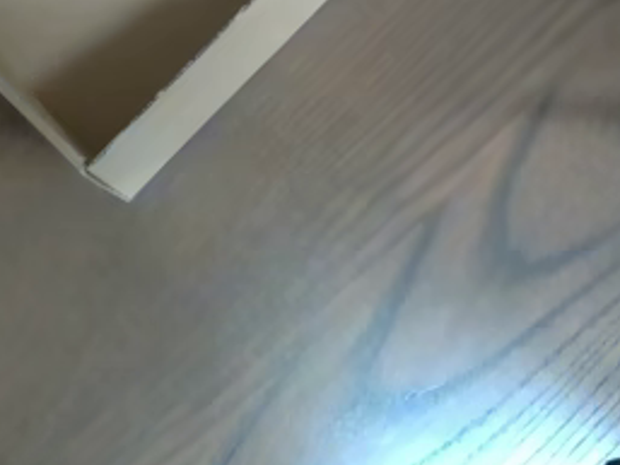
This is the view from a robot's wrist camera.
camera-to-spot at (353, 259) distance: 0.391 m
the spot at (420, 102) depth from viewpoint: 0.399 m
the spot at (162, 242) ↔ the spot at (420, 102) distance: 0.146 m
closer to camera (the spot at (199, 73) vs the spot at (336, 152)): The spot at (199, 73)
